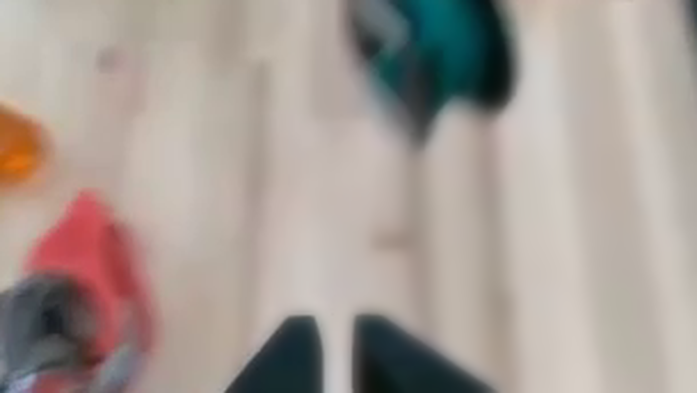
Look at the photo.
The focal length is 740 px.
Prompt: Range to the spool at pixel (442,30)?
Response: 28.6 centimetres

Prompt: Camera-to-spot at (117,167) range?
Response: 54.2 centimetres

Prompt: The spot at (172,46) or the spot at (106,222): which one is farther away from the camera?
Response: The spot at (172,46)

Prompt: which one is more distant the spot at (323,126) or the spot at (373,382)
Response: The spot at (323,126)

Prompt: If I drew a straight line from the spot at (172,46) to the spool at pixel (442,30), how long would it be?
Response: 35.4 centimetres

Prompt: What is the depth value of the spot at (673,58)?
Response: 55.6 centimetres

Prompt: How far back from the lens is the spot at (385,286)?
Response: 49.2 centimetres

